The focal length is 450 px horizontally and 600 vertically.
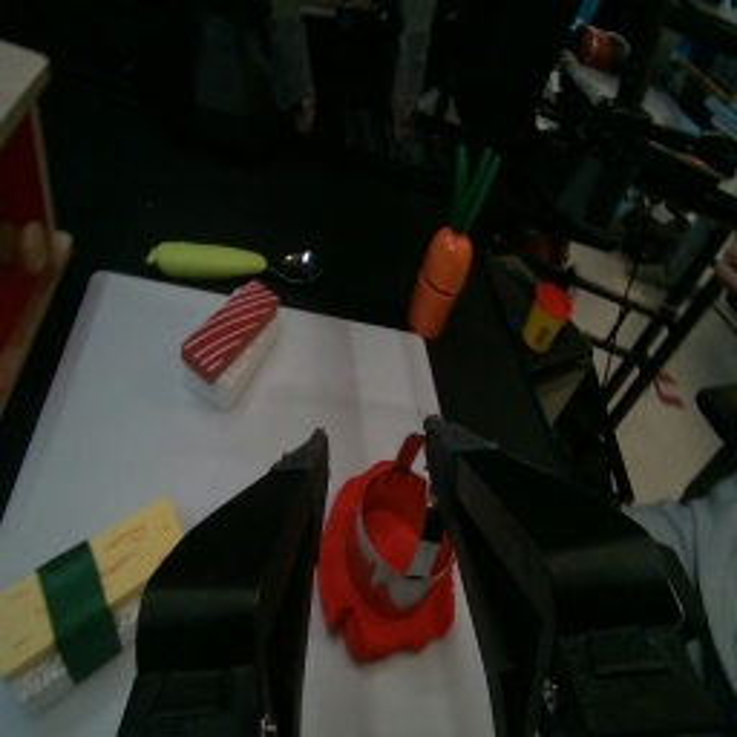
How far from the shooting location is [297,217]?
456 mm

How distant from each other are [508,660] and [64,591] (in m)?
0.18

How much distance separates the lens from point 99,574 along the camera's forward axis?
0.19 meters

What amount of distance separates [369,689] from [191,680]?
19.5 cm

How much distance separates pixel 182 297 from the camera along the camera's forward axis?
1.145ft

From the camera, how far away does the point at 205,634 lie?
6.9 cm

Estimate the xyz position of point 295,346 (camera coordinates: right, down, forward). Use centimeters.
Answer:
(-5.9, -1.4, 35.7)

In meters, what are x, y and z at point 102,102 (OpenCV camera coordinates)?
(-0.276, -0.208, 0.460)

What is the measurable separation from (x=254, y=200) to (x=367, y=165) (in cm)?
16.5

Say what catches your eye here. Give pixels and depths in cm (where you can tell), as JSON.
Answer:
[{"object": "toy carrot", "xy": [439, 280], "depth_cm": 38.9}, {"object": "cutter", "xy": [413, 548]}]

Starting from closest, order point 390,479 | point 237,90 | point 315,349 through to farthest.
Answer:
1. point 390,479
2. point 315,349
3. point 237,90

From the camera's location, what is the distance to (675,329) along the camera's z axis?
4.627 feet

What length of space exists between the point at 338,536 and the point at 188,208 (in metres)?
0.28

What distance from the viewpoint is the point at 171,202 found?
0.41 m

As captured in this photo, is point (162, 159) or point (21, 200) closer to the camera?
point (21, 200)

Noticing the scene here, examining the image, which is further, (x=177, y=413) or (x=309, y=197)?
(x=309, y=197)

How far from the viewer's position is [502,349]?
0.45 metres

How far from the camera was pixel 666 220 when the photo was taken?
9.504ft
